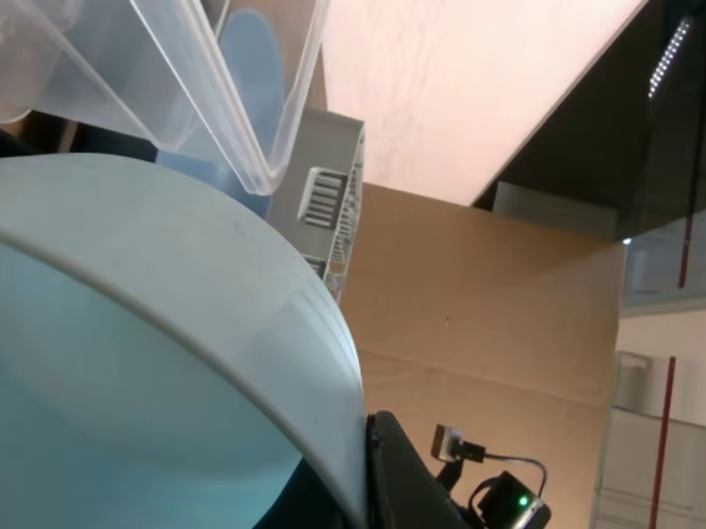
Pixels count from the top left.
**Question:** Any idea how far the surface at <536, 444> is from the surface at <652, 319>?
**Answer:** approx 1144 millimetres

**Question:** Which has the larger depth value, the surface at <639, 94> or the surface at <440, 238>?
**Answer:** The surface at <440, 238> is further.

**Question:** distance from camera to the surface at <552, 37>?
**Answer:** 583 millimetres, roughly.

